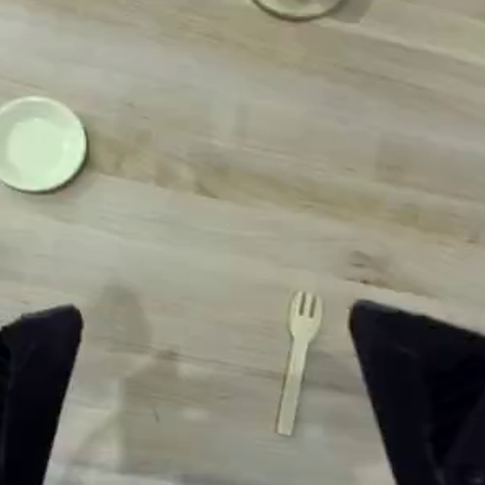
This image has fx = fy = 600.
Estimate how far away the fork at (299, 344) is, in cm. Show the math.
Physical span: about 11.4 cm
Endpoints: (285, 435), (308, 292)
Span in pixels = sqrt((308 - 285)^2 + (435 - 292)^2) = 145 px
Distance from the camera = focal length * physical span / span in pixels = 600 * 11.4 / 145 = 47.2 cm
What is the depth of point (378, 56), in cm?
53.4
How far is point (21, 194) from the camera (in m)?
0.47
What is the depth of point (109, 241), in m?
0.47
